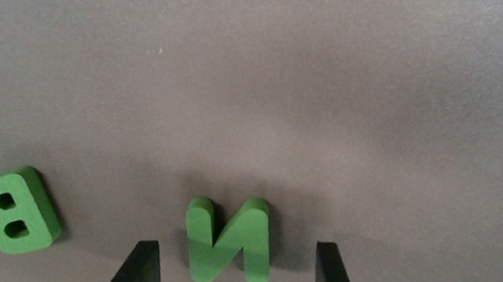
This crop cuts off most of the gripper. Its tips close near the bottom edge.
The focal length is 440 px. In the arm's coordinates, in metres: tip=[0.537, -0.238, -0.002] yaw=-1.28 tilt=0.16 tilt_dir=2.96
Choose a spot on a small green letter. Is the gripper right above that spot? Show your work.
Small green letter: at (24, 224)
Spot straight below the gripper: (238, 269)
Offset right in the picture ≈ -0.084 m
Offset up in the picture ≈ 0.018 m
Picture right, in the arm's axes = (cos(yaw), sin(yaw)) = (cos(-1.28), sin(-1.28)) = (0.287, -0.958)
Picture up, in the arm's axes = (-sin(yaw), cos(yaw)) = (0.958, 0.287)
Move = offset right · picture right + offset up · picture up = -0.084 · (0.287, -0.958) + 0.018 · (0.958, 0.287) = (-0.007, 0.086) m
Goal = tip + move = (0.537, -0.238) + (-0.007, 0.086) = (0.530, -0.152) m
Length of the move = √((-0.007)² + 0.086²) = 0.086 m
Lined up (within 0.02 m)? 0.086 ≥ 0.02, so no
